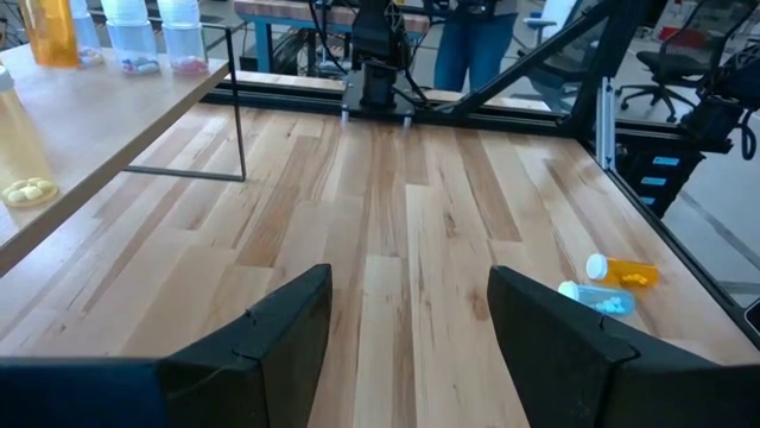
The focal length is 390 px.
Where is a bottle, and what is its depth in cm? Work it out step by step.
Location: (610, 271)
Edges: (587, 265), (657, 280)
Size in pixels = sqrt((657 - 587)**2 + (280 - 265)**2) = 72 px
Actual size ~ 7.0 cm
Distance from the camera = focal length * actual size / size in pixels = 390 * 7.0 / 72 = 37.9 cm
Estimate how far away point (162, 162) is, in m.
0.498
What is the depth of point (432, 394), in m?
0.282
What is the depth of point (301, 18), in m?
1.482
